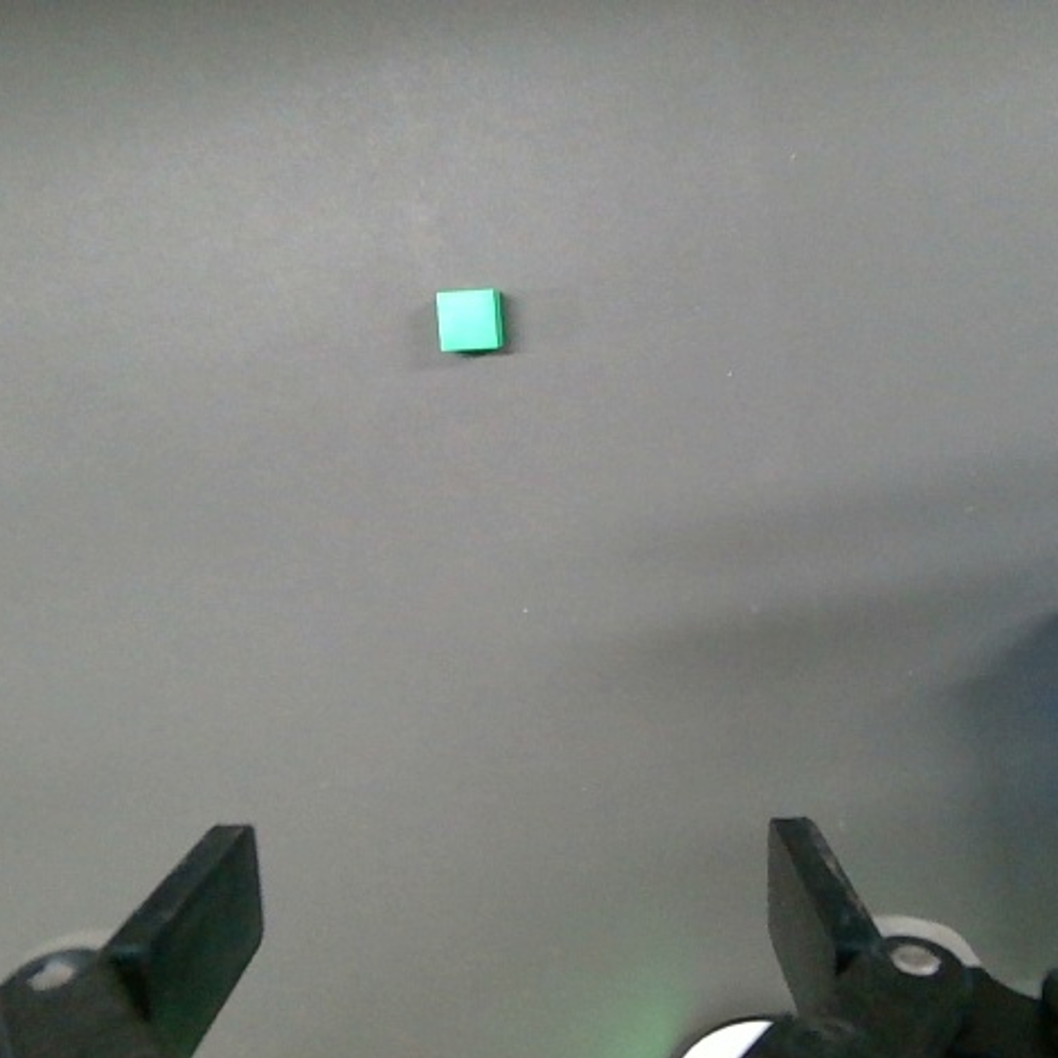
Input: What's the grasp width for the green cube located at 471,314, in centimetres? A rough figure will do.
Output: 4 cm
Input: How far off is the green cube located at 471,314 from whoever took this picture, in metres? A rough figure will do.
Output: 0.55 m
